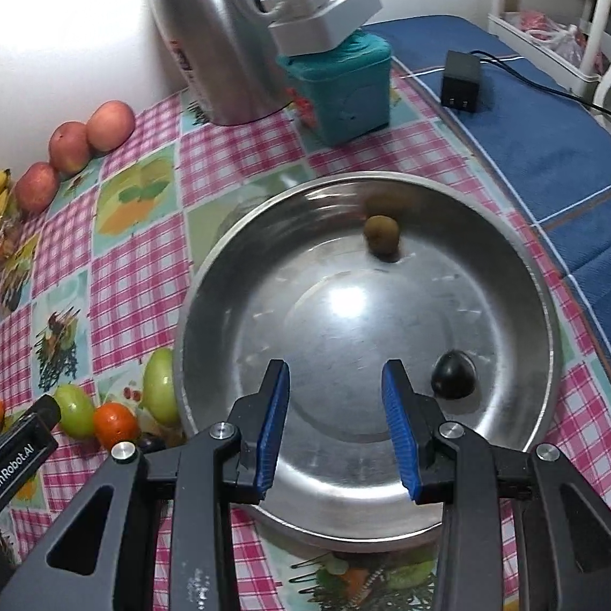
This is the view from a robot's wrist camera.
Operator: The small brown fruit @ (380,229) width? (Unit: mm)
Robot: 23 mm
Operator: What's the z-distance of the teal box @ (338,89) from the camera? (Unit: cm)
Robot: 21.9 cm
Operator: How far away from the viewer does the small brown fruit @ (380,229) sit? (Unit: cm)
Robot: 21.4 cm
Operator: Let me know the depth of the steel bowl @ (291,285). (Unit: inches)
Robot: 9.1 in
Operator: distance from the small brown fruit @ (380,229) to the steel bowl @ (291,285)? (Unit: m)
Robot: 0.073 m
